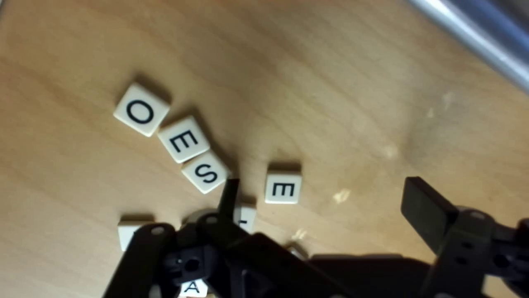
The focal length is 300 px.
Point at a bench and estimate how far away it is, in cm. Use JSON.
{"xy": [351, 90], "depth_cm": 14.2}
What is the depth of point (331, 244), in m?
0.18
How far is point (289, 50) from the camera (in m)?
0.13
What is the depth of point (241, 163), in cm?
15.4
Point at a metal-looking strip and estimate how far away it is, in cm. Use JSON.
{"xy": [475, 35], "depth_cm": 11.9}
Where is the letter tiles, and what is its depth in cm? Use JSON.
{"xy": [283, 188], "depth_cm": 16.0}
